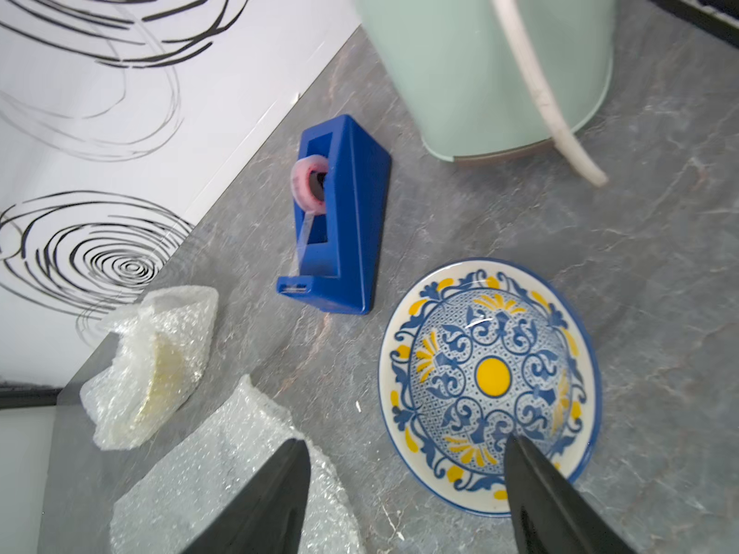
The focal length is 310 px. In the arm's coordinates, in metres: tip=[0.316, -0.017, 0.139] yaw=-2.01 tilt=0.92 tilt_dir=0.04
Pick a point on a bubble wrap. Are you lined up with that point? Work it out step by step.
Bubble wrap: at (132, 395)
Going straight down, the gripper lands at: (509, 420)
Error right in the image ≈ -0.405 m
Error up in the image ≈ 0.008 m
Image right, in the arm's axes = (cos(yaw), sin(yaw)) = (cos(-2.01), sin(-2.01)) = (-0.425, -0.905)
Image up, in the arm's axes = (-sin(yaw), cos(yaw)) = (0.905, -0.425)
Move = error right × image right + error up × image up = -0.405 × (-0.425, -0.905) + 0.008 × (0.905, -0.425) = (0.179, 0.363) m
Goal = tip + move = (0.316, -0.017) + (0.179, 0.363) = (0.495, 0.346) m
Length of the move = √(0.179² + 0.363²) = 0.405 m
Lined up (within 0.02 m)? 0.405 ≥ 0.02, so no
